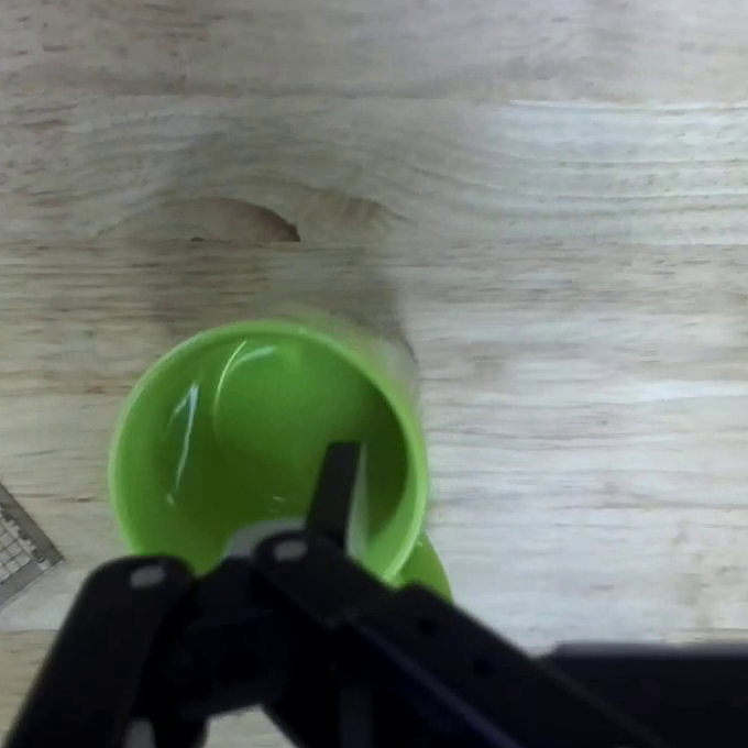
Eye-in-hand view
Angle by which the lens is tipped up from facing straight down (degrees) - 11°
